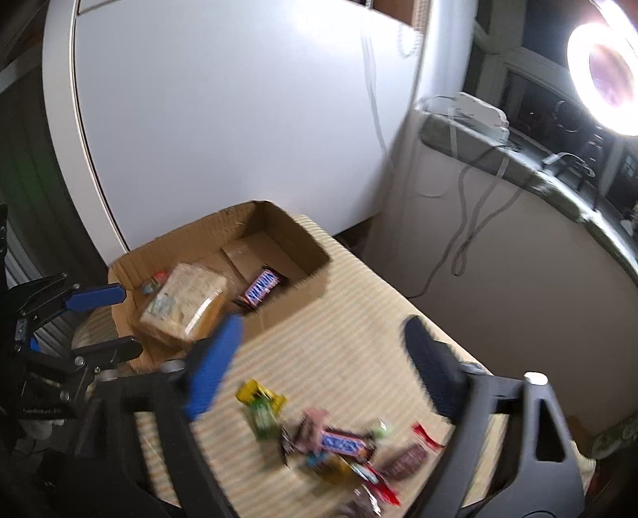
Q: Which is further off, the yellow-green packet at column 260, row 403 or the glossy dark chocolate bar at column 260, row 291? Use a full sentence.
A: Given the yellow-green packet at column 260, row 403 and the glossy dark chocolate bar at column 260, row 291, the farther one from the lens is the glossy dark chocolate bar.
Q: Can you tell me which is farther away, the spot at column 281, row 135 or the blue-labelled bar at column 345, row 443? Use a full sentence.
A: Seen from the camera, of the spot at column 281, row 135 and the blue-labelled bar at column 345, row 443 the further one is the spot at column 281, row 135.
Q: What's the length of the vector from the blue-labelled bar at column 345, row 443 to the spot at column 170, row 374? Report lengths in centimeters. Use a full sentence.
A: A string stretched from the blue-labelled bar at column 345, row 443 to the spot at column 170, row 374 would measure 19.4 cm.
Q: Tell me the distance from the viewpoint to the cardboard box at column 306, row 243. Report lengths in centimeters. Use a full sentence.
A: Along the camera's viewing axis, the cardboard box at column 306, row 243 is 31.9 cm out.
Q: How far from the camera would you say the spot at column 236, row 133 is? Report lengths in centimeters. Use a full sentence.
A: The spot at column 236, row 133 has a depth from the camera of 28.8 cm.
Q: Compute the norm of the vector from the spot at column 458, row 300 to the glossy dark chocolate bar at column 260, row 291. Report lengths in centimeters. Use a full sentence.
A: From the spot at column 458, row 300 to the glossy dark chocolate bar at column 260, row 291 it is 54.2 cm.
